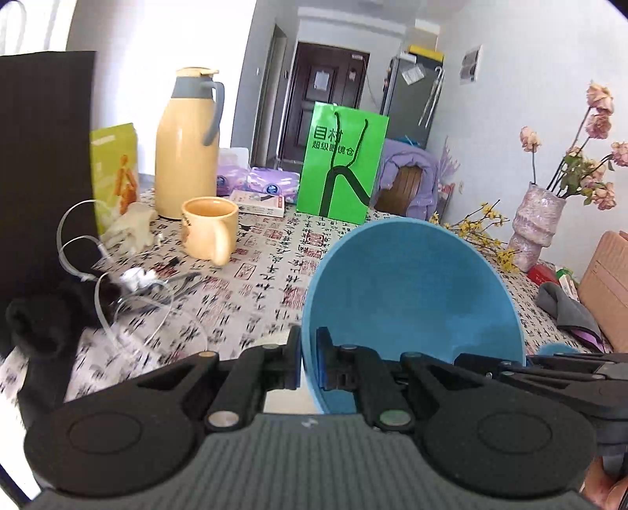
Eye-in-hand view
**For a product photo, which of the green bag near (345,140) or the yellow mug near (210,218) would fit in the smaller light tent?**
The yellow mug.

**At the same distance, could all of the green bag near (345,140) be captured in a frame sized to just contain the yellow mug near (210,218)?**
No.

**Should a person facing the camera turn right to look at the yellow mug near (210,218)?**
Yes.

